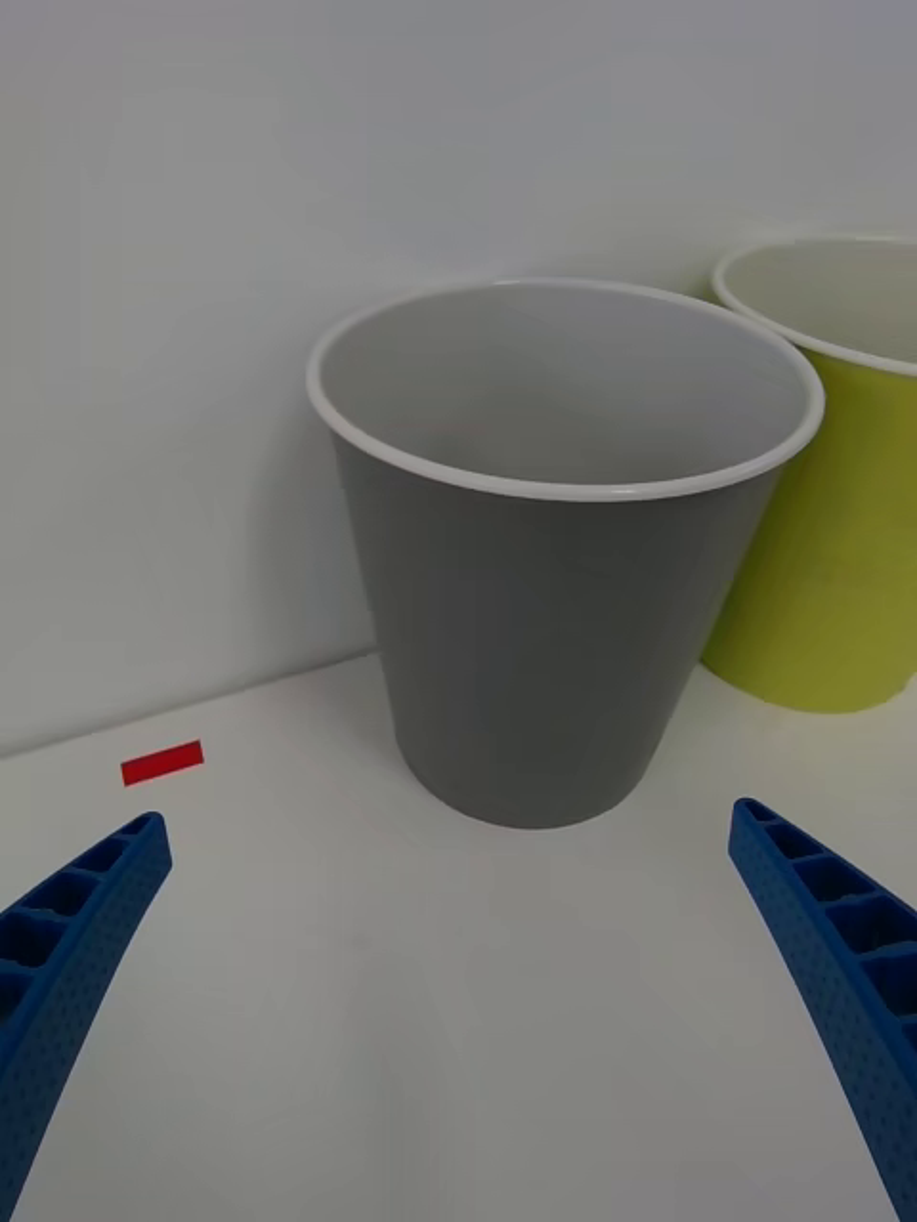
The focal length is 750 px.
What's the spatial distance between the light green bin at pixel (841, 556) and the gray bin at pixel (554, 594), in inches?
Around 7.6 inches, point to point.

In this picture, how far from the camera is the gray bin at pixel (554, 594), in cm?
27.7 centimeters from the camera.

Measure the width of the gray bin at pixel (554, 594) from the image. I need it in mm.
Around 184 millimeters, I'd say.

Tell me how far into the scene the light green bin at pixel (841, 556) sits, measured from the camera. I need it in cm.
38.2 centimeters, roughly.

